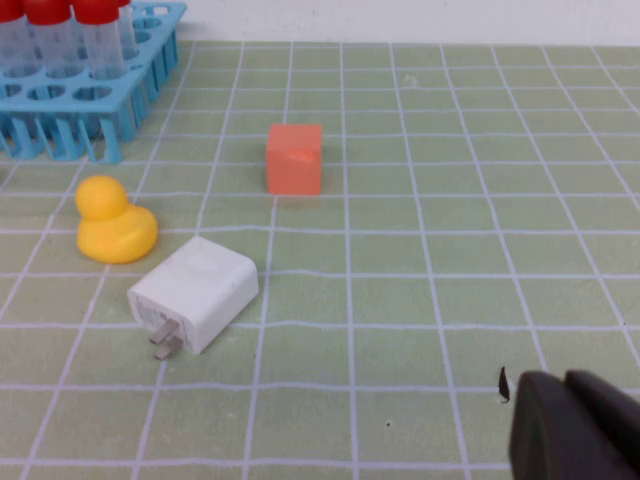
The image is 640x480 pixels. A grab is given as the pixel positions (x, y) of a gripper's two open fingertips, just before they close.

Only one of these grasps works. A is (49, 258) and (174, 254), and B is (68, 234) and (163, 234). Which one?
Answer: B

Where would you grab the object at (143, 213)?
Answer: [[64, 230], [170, 234]]

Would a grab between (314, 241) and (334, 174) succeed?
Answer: No

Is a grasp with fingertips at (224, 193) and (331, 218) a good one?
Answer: No

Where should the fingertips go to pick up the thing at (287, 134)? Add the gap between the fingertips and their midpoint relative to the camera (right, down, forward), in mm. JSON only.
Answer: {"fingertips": [[255, 170], [336, 174]], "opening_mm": 58, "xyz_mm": [-12, -54, 434]}

